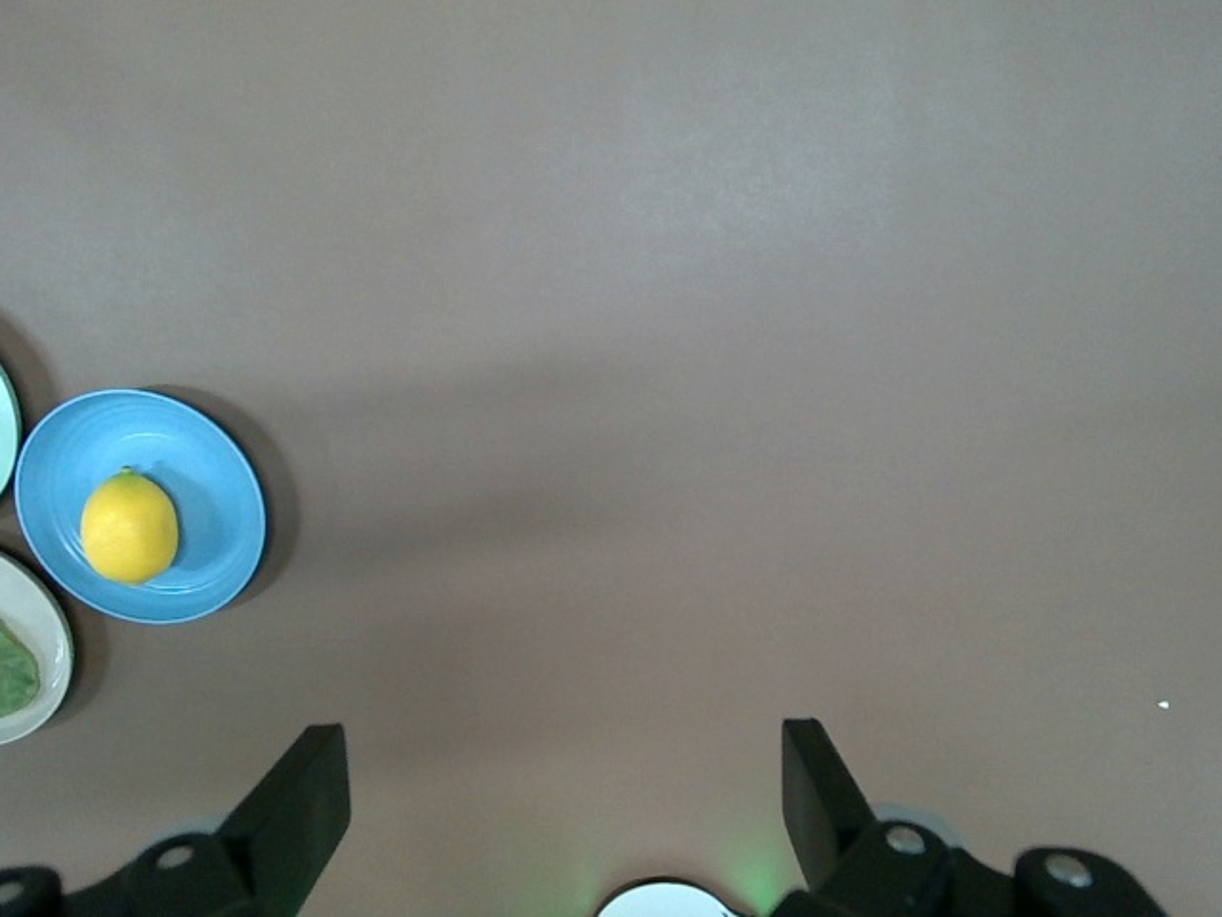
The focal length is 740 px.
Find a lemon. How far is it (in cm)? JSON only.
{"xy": [128, 520], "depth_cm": 55.6}
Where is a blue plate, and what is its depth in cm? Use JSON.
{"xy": [104, 430], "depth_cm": 58.6}
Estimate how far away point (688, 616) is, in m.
0.638
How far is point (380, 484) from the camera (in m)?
0.610
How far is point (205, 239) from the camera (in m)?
0.561
